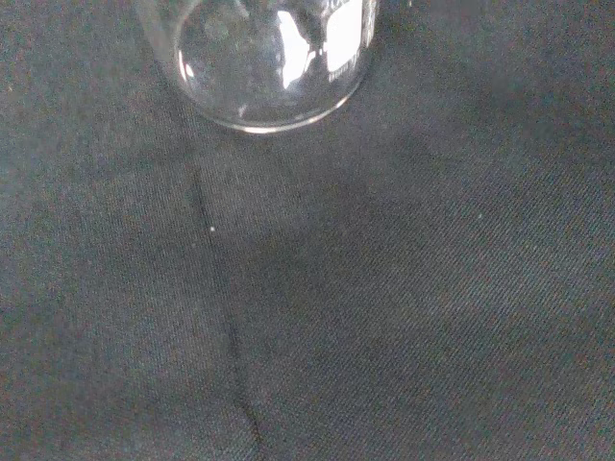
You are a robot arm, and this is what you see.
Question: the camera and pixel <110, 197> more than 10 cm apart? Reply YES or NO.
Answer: YES

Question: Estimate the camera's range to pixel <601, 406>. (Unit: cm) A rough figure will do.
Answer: 14 cm

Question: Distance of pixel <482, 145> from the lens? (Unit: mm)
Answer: 167 mm

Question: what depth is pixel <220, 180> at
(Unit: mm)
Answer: 168 mm

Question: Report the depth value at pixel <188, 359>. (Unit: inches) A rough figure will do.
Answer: 6 in

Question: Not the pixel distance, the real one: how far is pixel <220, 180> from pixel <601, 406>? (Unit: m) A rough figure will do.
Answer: 0.11 m

